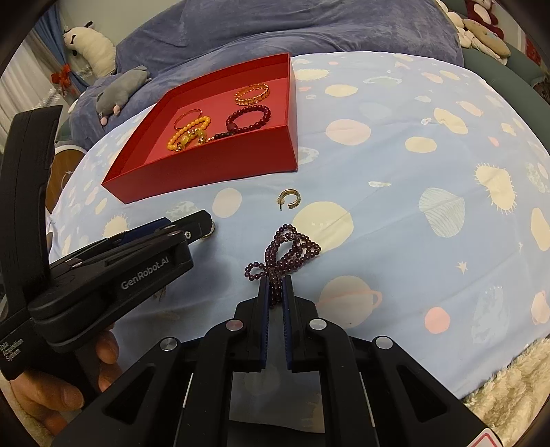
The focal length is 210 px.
Depth comparison of the point at <228, 209> and the point at <391, 278>: the farther is the point at <228, 209>.
The depth of the point at <153, 325> is 0.15 m.
The camera is separated from the point at <320, 225> by 0.15 m.
As the crow flies, the point at <320, 225> to the point at <153, 325> is 0.16 m.
Between the point at <210, 224> and the point at <392, 66>, the one more in the foreground is the point at <210, 224>.
